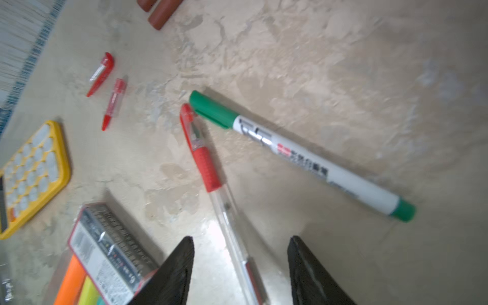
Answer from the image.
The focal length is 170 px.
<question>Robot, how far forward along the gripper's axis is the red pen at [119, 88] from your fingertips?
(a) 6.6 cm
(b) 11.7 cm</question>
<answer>b</answer>
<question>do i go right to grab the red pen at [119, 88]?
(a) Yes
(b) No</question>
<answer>b</answer>
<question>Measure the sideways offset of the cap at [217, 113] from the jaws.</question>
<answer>1.5 cm left</answer>
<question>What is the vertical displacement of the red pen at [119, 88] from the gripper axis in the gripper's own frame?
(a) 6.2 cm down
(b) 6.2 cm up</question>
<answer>b</answer>
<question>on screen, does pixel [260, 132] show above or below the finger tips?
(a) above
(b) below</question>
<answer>a</answer>
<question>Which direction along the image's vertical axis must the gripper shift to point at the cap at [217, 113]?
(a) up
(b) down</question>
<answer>a</answer>
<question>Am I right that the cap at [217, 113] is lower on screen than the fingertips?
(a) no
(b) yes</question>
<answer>a</answer>
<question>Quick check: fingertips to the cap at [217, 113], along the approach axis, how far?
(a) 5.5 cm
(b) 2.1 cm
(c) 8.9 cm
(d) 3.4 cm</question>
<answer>a</answer>
